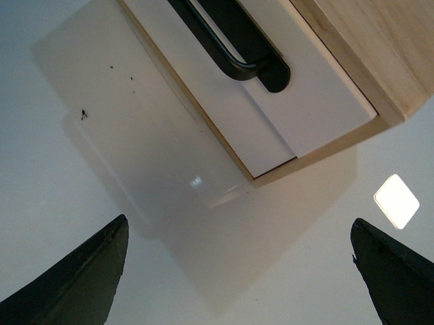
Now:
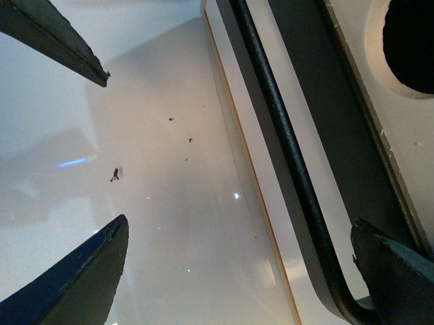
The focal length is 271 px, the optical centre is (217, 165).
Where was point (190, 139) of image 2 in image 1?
[132, 78]
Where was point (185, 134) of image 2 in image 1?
[126, 76]
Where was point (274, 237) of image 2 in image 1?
[214, 125]
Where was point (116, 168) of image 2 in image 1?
[83, 109]
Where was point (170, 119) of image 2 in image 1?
[111, 67]
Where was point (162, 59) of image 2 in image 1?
[88, 26]
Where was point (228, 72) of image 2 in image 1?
[142, 21]
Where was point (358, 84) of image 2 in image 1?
out of view
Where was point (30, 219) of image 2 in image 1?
[27, 161]
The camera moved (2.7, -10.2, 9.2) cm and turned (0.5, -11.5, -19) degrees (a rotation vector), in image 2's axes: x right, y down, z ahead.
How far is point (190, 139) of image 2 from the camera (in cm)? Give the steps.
In image 1: (132, 78)
Lens distortion: small
Corrected for the turn = (132, 78) rotated by (-0.5, 11.5, 19) degrees = (219, 70)
Shift in y = 70 - 139 = -69 px
Pixels from centre = 70 - 165 = -95 px
Depth = (focal length * move down - pixels from centre * move ahead) / shift = (271 * (-10.2) - (-95) * 9.2) / (-69) = (-2764.2 - (-874)) / (-69) = -1890.2 / (-69) = 27.4 cm
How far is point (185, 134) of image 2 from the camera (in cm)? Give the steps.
In image 1: (126, 76)
Lens distortion: small
Corrected for the turn = (126, 76) rotated by (-0.5, 11.5, 19) degrees = (214, 66)
Shift in y = 66 - 134 = -68 px
Pixels from centre = 66 - 165 = -99 px
Depth = (focal length * move down - pixels from centre * move ahead) / shift = (271 * (-10.2) - (-99) * 9.2) / (-68) = (-2764.2 - (-910.8)) / (-68) = -1853.4 / (-68) = 27.3 cm
